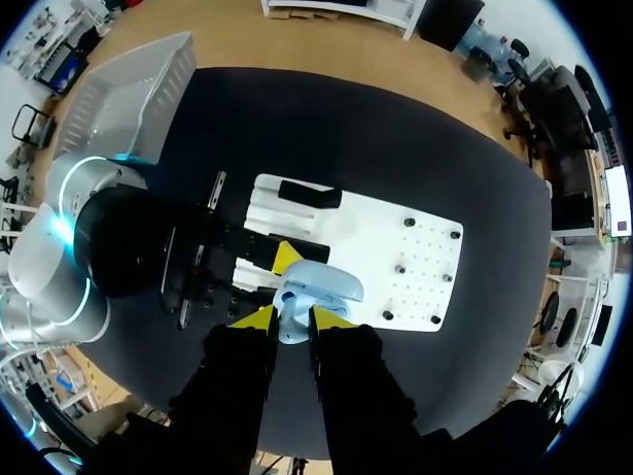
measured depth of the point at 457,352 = 27.1 cm
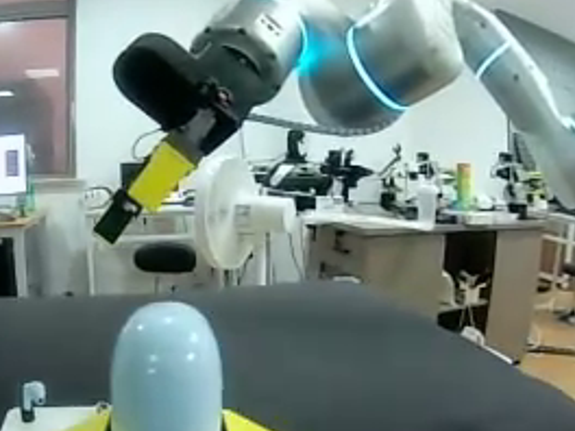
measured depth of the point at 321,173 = 191.9 cm
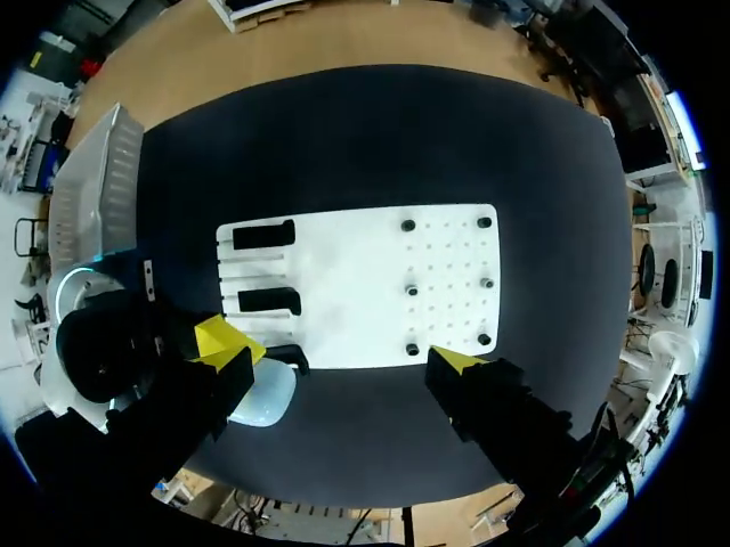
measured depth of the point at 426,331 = 22.6 cm
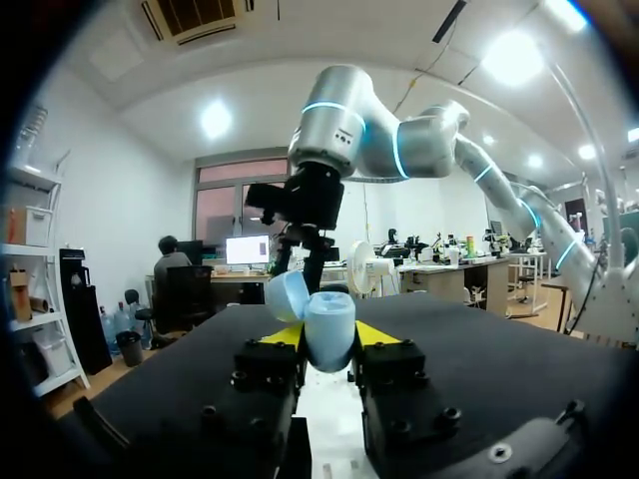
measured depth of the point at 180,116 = 159.5 cm
